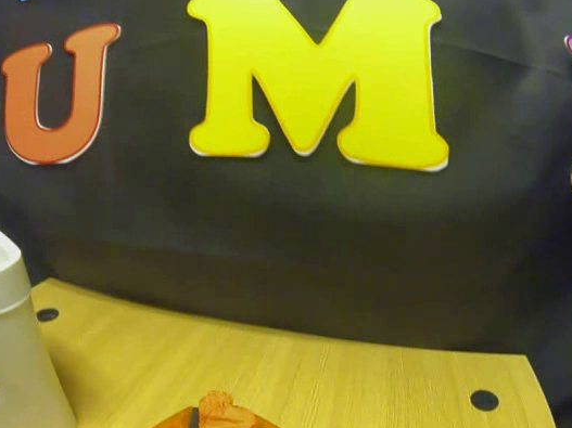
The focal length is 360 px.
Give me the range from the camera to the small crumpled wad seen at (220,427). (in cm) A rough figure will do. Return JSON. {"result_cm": 11}
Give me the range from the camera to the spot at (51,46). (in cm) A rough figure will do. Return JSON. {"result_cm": 49}
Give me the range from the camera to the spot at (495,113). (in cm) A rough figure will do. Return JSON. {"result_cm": 42}
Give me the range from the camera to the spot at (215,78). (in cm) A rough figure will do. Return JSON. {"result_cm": 47}
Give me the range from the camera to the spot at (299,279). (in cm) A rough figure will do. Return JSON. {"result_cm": 54}
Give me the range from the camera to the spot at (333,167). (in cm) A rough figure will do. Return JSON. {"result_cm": 48}
